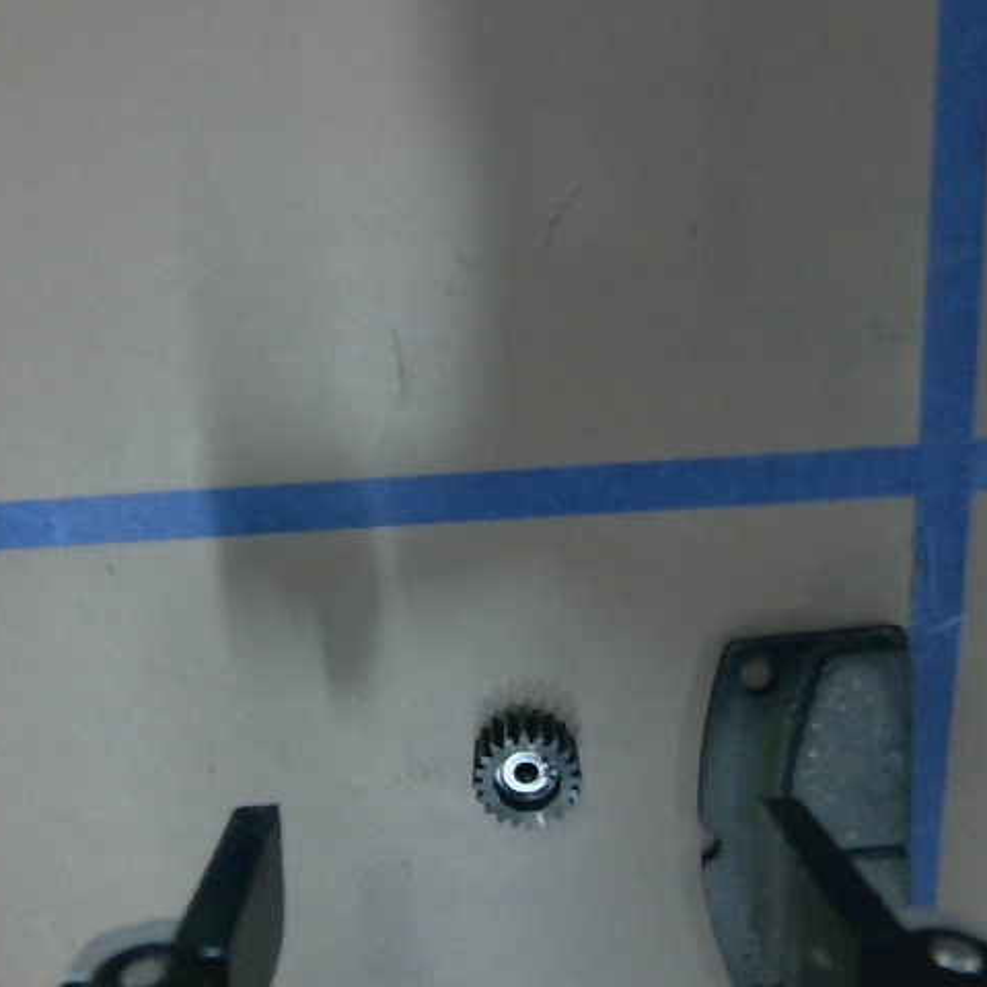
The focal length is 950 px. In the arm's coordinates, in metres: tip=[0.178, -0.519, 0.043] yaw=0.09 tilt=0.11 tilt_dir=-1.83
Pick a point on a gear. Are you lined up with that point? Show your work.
Gear: pixel (527, 761)
Going straight down, the gripper lands at: (507, 741)
Error right in the picture ≈ 0.004 m
Error up in the picture ≈ -0.004 m
Picture right, in the arm's axes = (cos(yaw), sin(yaw)) = (cos(0.09), sin(0.09)) = (0.996, 0.090)
Picture up, in the arm's axes = (-sin(yaw), cos(yaw)) = (-0.090, 0.996)
Move = error right * picture right + error up * picture up = 0.004 * (0.996, 0.090) + (-0.004) * (-0.090, 0.996) = (0.004, -0.004) m
Target = tip + move = (0.178, -0.519) + (0.004, -0.004) = (0.182, -0.523) m
Distance to move = sqrt(0.004^2 + (-0.004)^2) = 0.006 m
Lined up (within 0.02 m)? 0.006 < 0.02, so yes
